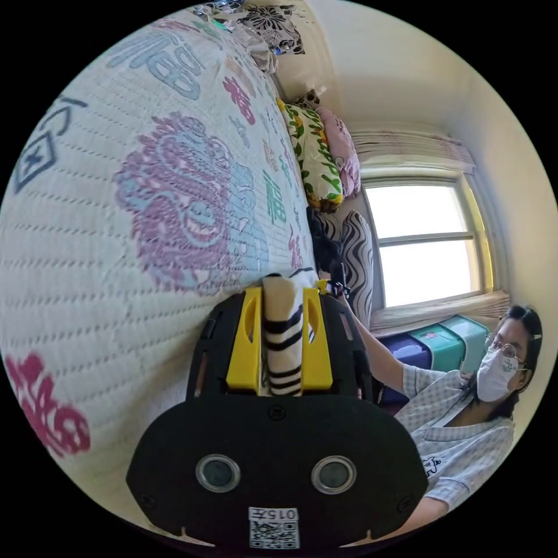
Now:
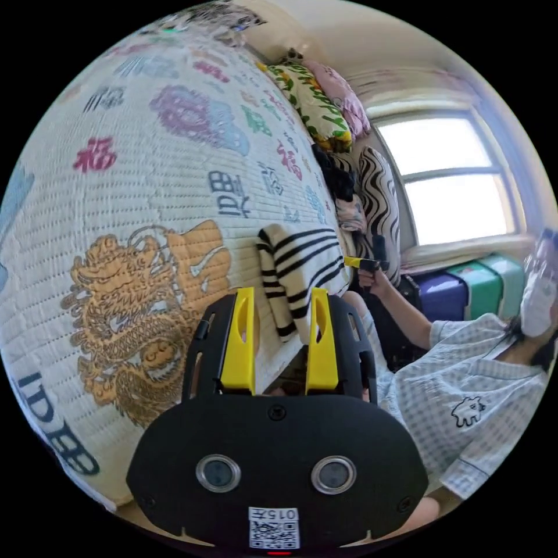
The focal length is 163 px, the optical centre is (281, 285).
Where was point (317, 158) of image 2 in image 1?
[309, 225]
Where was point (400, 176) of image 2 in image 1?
[377, 239]
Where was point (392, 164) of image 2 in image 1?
[371, 227]
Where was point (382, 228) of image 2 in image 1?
[357, 302]
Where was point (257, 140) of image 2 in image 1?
[273, 239]
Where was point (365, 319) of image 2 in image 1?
hidden
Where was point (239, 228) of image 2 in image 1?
hidden
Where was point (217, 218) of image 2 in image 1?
hidden
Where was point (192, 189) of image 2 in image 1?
hidden
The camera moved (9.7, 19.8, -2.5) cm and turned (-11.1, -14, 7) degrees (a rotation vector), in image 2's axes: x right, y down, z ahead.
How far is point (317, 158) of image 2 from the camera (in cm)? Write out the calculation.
Match in image 1: (309, 225)
Lens distortion: too large to triangulate
Depth ≈ 73.7 cm
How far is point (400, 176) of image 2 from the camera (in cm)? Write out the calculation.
Match in image 1: (377, 239)
Lens distortion: too large to triangulate
Depth ≈ 114.9 cm
